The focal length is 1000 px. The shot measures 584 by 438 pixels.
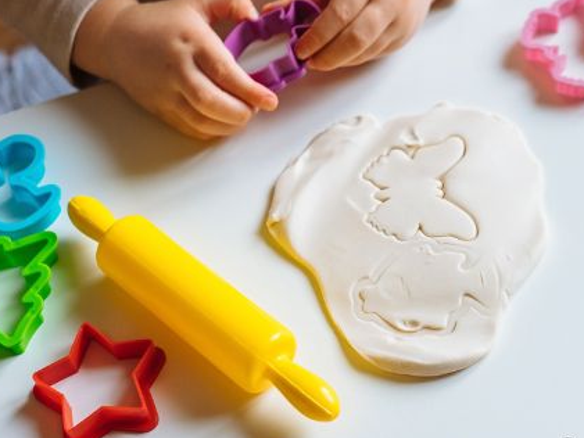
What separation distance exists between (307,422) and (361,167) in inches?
7.3

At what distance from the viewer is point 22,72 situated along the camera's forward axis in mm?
1229

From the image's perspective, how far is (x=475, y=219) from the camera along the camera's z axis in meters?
0.61

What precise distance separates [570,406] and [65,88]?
0.85 metres

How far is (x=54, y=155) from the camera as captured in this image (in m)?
0.70

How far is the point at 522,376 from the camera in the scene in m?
0.53

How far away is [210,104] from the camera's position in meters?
0.67

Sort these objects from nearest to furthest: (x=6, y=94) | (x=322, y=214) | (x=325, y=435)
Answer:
(x=325, y=435)
(x=322, y=214)
(x=6, y=94)

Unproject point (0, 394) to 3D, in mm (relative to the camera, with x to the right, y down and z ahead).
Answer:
(-164, 99, 576)

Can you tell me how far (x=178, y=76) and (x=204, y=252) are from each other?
0.13 m

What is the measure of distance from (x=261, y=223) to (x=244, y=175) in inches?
1.9

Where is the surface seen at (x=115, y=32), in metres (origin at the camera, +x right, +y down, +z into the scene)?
(-0.13, -0.14, 0.74)

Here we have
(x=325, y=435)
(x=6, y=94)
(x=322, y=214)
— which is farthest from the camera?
(x=6, y=94)

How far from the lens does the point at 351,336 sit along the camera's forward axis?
1.87 ft

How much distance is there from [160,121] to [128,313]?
0.17 metres

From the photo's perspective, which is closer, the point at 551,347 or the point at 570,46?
the point at 551,347

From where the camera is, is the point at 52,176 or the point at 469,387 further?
the point at 52,176

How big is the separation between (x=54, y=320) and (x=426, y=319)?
222 mm

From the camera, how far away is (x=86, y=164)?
69 cm

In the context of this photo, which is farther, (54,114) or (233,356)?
(54,114)

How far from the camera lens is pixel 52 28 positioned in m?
0.78

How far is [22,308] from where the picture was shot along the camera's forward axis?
619mm

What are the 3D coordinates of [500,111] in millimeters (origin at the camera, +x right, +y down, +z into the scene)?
(141, -73, 675)
